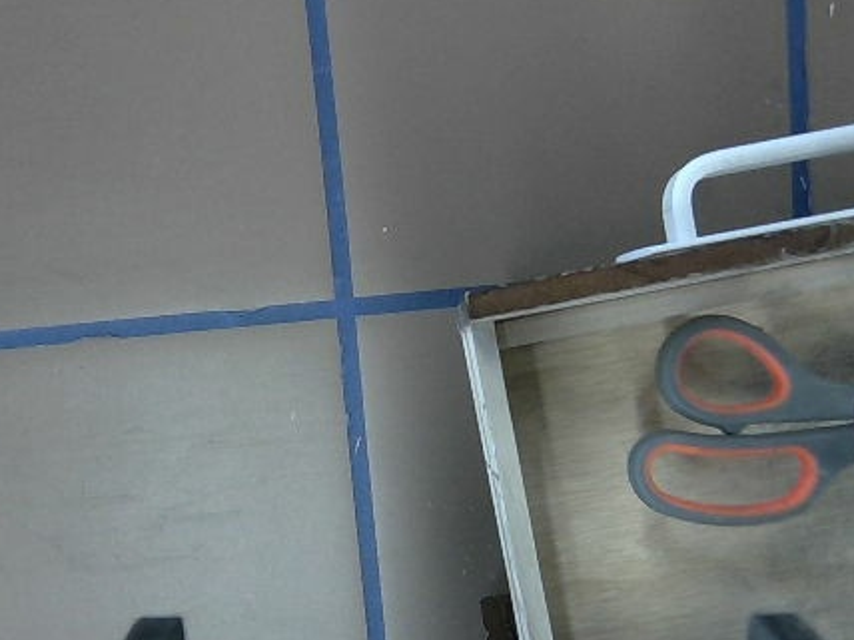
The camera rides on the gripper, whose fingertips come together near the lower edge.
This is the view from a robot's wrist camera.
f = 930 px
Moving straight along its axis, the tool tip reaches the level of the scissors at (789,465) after 21.6 centimetres.
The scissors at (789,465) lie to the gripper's right.
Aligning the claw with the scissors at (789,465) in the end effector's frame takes 14.0 centimetres right and 3.3 centimetres down.
